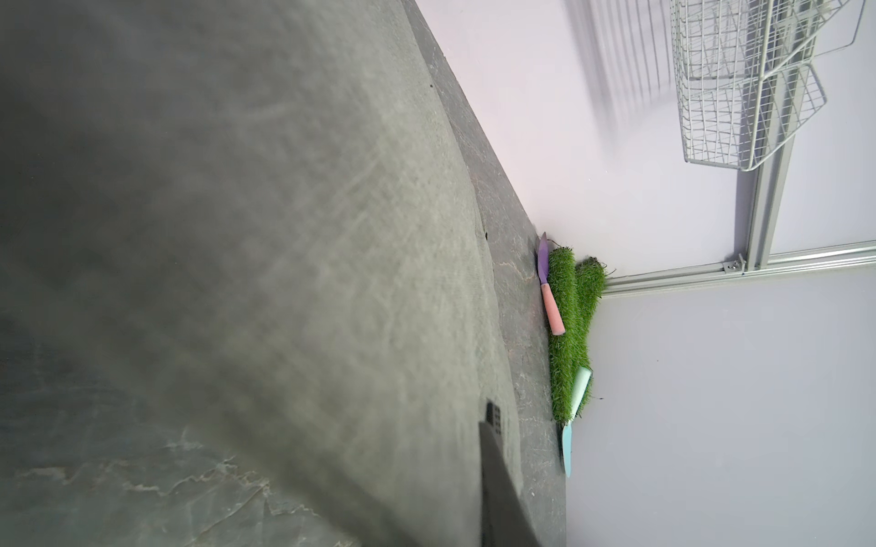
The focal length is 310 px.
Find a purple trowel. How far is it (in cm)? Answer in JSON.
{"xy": [555, 320], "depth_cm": 62.2}
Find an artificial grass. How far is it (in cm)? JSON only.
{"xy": [570, 354], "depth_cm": 63.7}
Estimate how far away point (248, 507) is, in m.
0.166
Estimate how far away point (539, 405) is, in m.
0.550
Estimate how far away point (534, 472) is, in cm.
48.7
